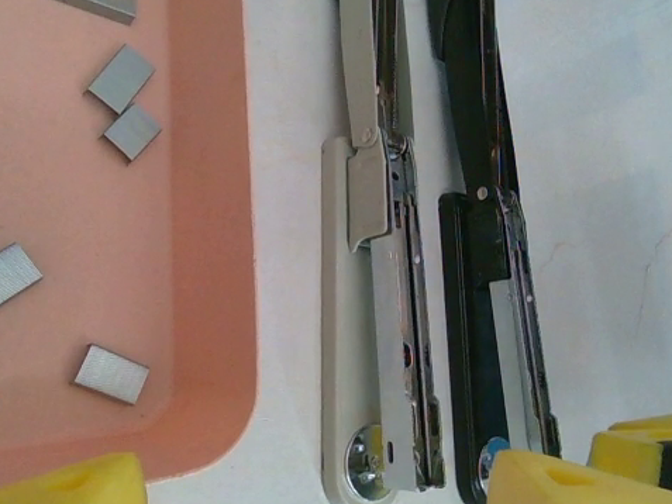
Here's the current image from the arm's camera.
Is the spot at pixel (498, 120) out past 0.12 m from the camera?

yes

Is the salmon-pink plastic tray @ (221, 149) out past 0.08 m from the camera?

yes

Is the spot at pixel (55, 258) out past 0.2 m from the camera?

no

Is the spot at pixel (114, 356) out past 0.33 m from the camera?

no

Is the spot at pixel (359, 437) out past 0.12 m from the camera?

yes

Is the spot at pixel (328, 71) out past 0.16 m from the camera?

yes

